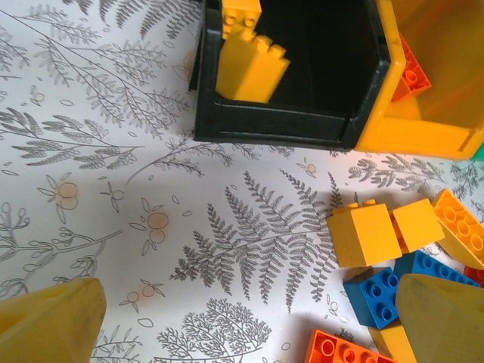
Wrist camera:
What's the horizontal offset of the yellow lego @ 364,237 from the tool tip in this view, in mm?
Relative to the jaws, the side-to-side position of the yellow lego @ 364,237 is 79 millimeters to the right.
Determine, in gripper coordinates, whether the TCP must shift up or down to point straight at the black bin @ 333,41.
In gripper coordinates, pointing straight at the black bin @ 333,41 requires the gripper to move up.
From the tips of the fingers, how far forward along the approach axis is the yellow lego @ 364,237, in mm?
Projected onto the approach axis, the distance from the fingertips to the yellow lego @ 364,237 comes to 93 millimeters.
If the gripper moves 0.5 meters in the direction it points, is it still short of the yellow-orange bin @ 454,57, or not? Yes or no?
No.
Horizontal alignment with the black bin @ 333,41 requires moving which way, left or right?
The black bin @ 333,41 lies to the gripper's right.
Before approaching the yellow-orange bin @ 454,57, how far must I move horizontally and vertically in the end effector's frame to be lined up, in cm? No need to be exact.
To center the yellow-orange bin @ 454,57 on the tool axis, the gripper moves 19 centimeters to the right and 6 centimeters up.
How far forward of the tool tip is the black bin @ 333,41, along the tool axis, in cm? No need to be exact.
In the pointing direction, the distance still to close between the jaws and the black bin @ 333,41 is 19 centimeters.
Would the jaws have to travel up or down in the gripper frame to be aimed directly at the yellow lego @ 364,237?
For pointing at the yellow lego @ 364,237, the required vertical shift in gripper coordinates is down.
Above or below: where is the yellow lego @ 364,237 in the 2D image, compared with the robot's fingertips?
The yellow lego @ 364,237 appears above the robot's fingertips in the 2D image.
